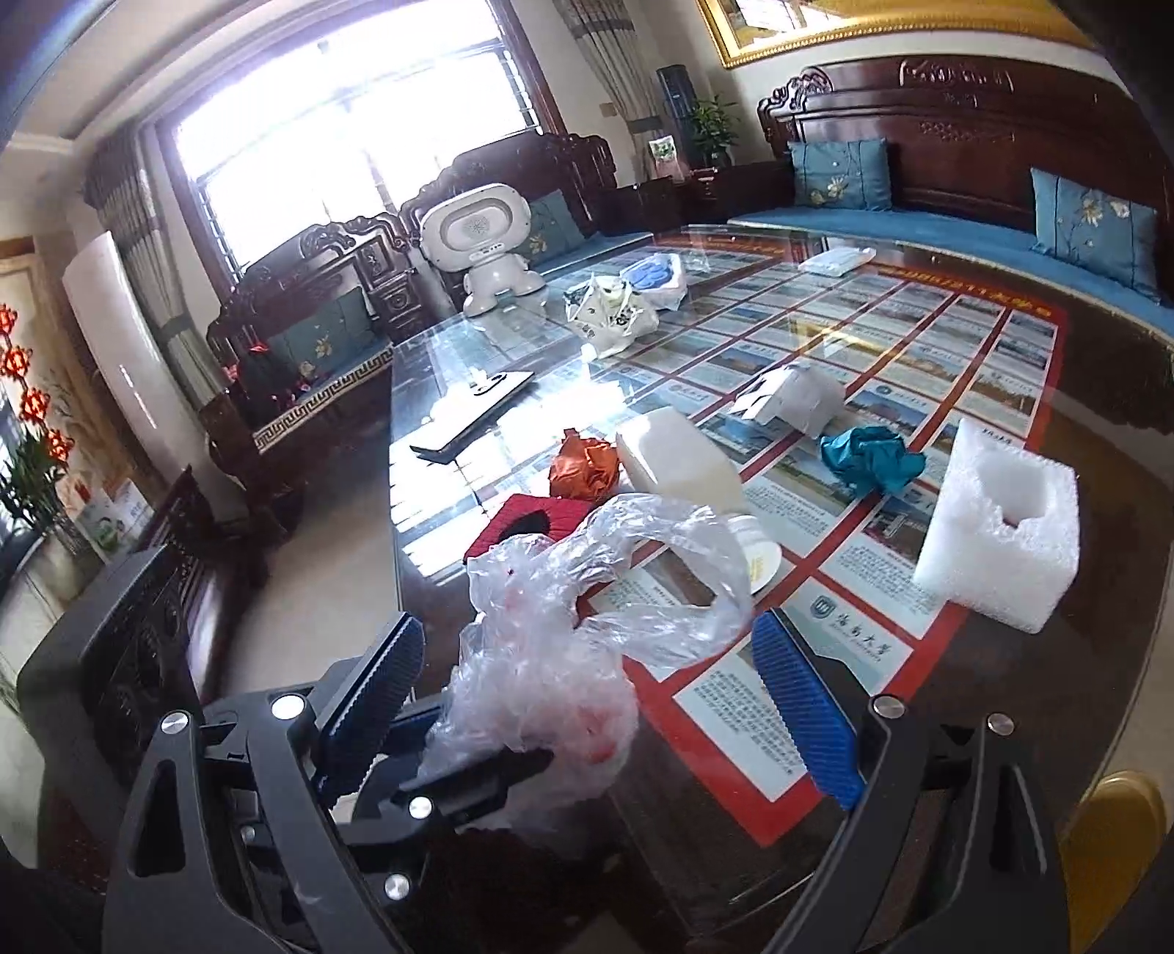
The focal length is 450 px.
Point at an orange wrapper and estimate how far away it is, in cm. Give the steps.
Position in the image: (583, 466)
Edges: (554, 459), (619, 483)
Size in pixels = sqrt((619 - 554)^2 + (483 - 459)^2) = 69 px
Actual size ≈ 4.8 cm
Depth = focal length * actual size / size in pixels = 450 * 4.8 / 69 = 31.3 cm
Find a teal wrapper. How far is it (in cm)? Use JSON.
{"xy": [869, 459], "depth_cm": 21.8}
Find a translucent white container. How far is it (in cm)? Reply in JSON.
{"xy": [679, 462], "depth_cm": 24.2}
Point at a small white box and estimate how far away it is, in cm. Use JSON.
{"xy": [796, 396], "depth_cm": 30.4}
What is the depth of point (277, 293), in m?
1.627
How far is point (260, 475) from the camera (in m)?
1.452
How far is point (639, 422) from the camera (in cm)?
28.6
